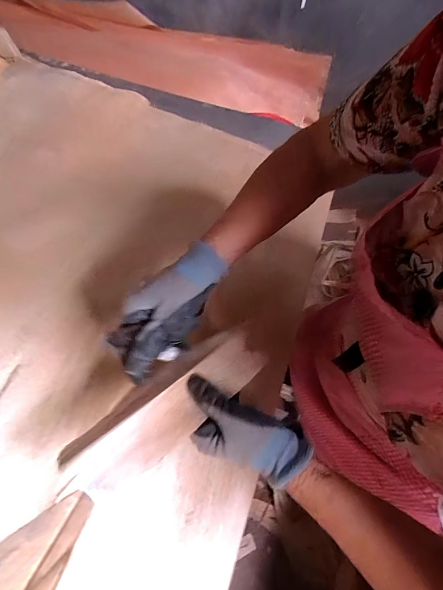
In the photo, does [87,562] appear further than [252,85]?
No

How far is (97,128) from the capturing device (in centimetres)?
68.8

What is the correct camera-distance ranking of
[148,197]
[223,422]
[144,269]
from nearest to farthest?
[223,422]
[144,269]
[148,197]

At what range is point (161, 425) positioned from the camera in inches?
11.76

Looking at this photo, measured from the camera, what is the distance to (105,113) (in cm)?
71.6

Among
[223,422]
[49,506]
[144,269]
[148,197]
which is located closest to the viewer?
[223,422]

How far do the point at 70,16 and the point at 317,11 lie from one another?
3.181 feet

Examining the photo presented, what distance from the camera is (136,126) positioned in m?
0.706

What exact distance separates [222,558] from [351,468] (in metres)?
0.243

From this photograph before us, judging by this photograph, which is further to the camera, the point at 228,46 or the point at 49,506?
the point at 228,46

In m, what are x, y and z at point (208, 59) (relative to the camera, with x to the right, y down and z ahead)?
(-0.052, -0.921, 1.198)

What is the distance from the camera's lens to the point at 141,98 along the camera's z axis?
0.758 metres

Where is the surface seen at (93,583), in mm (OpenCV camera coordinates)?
(-131, 295, 313)

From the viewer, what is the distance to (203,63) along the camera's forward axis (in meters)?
1.204

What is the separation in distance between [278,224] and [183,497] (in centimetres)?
34.8

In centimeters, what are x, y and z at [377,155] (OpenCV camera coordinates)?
(15.0, -13.4, 29.6)

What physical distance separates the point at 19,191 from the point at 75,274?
230mm

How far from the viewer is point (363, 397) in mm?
411

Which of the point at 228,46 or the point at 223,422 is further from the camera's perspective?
the point at 228,46

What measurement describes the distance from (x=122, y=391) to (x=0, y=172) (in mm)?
501

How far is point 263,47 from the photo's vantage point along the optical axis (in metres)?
1.164

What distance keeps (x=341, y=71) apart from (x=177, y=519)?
56.56 inches

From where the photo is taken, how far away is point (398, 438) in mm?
259
